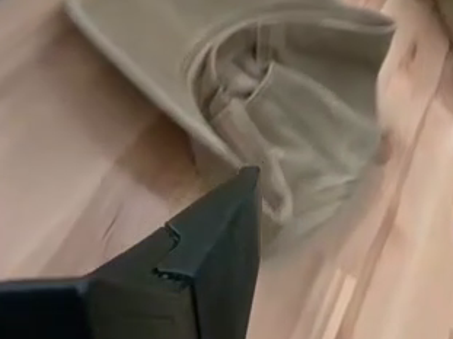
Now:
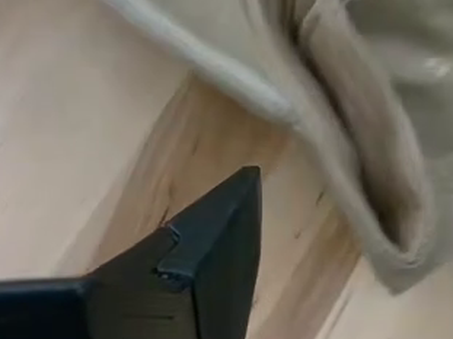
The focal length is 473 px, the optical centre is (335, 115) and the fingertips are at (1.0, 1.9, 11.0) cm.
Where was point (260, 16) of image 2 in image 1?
[195, 105]
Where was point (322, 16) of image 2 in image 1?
[233, 112]
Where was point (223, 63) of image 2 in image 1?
[186, 117]
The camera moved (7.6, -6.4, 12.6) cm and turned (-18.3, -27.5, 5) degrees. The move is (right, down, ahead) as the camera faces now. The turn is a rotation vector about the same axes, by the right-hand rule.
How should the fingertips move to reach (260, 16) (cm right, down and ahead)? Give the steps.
In image 1: (195, 105)
Lens distortion: small
Corrected for the turn = (195, 105) rotated by (18.3, 27.5, -5) degrees = (420, -50)
Shift in x = 420 - 260 = 160 px
Pixels from centre = 420 - 335 = 85 px
Depth = (focal length × move right - pixels from centre × move ahead) / shift = (473 × 7.6 - 85 × 12.6) / 160 = (3594.8 - 1071) / 160 = 2523.8 / 160 = 15.8 cm
Right of the camera = (x - centre x) × depth / focal length = (260 - 335) × 15.8 / 473 = -2.5 cm
Down from the camera = (y - centre y) × depth / focal length = (16 - 115) × 15.8 / 473 = -3.3 cm
From the fingertips = (right, down, depth) - fingertips = (-2.5, -3.3, 15.8) - (1.0, 1.9, 11.0) = (-3.5, -5.2, 4.8) cm
Between the fingers? no
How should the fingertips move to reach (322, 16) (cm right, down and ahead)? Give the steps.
In image 1: (233, 112)
Lens distortion: small
Corrected for the turn = (233, 112) rotated by (18.3, 27.5, -5) degrees = (460, -50)
Shift in x = 460 - 322 = 138 px
Pixels from centre = 460 - 335 = 125 px
Depth = (focal length × move right - pixels from centre × move ahead) / shift = (473 × 7.6 - 125 × 12.6) / 138 = (3594.8 - 1575) / 138 = 2019.8 / 138 = 14.6 cm
Right of the camera = (x - centre x) × depth / focal length = (322 - 335) × 14.6 / 473 = -0.4 cm
Down from the camera = (y - centre y) × depth / focal length = (16 - 115) × 14.6 / 473 = -3.1 cm
From the fingertips = (right, down, depth) - fingertips = (-0.4, -3.1, 14.6) - (1.0, 1.9, 11.0) = (-1.4, -5.0, 3.6) cm
Between the fingers? no
